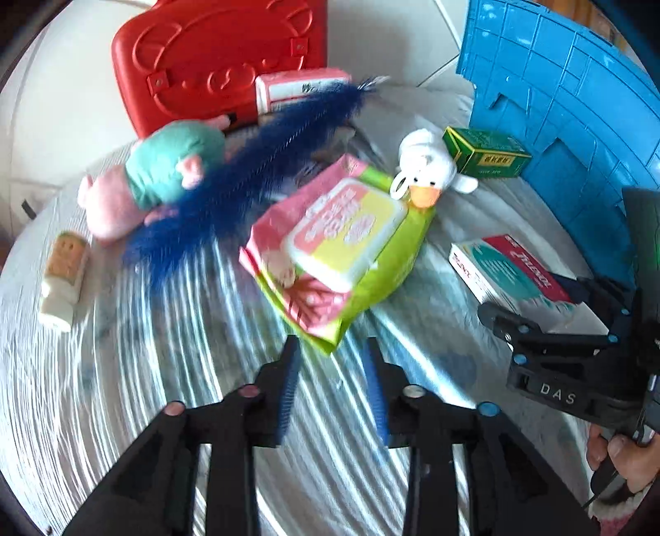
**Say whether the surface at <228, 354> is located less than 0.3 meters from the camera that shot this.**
yes

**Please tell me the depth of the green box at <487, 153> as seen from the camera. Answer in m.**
about 0.227 meters

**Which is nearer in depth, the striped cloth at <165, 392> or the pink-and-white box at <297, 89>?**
the striped cloth

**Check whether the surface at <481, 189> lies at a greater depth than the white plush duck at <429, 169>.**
yes

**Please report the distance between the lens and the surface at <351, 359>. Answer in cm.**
about 16.7 centimeters

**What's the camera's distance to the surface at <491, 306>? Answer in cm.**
about 14.8 centimeters

